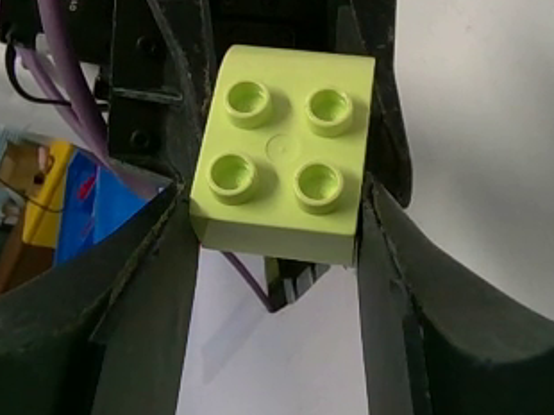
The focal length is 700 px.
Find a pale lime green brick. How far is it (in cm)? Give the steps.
Pixel: (286, 127)
Edge pixels: (268, 255), (293, 50)
Size in the image = sqrt((293 - 268)^2 + (255 - 50)^2) = 207 px
Physical size ≈ 4.2 cm
Distance from the camera = focal length * physical size / size in the image = 700 * 4.2 / 207 = 14.2 cm
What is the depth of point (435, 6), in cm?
51.7
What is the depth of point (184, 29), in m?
0.187
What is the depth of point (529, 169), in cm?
39.3
